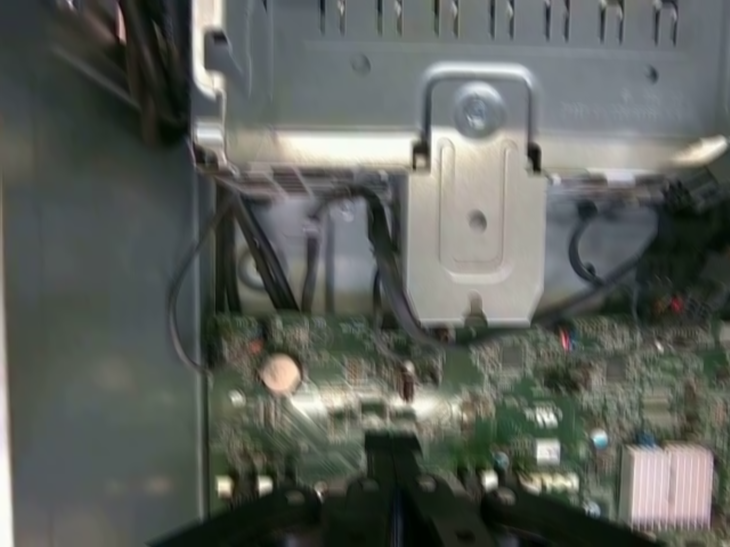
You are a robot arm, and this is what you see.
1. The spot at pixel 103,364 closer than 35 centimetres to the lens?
yes
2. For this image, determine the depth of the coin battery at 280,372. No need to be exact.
Around 24 centimetres.
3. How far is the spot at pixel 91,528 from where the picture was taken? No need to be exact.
13 centimetres from the camera.
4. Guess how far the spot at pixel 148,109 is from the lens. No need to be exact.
Close to 15 centimetres.
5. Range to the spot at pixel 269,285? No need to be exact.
I'd say 25 centimetres.
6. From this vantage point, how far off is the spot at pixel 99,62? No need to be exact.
I'd say 13 centimetres.
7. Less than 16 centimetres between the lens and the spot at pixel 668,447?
no
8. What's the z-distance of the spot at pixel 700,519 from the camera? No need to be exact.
It's roughly 25 centimetres from the lens.
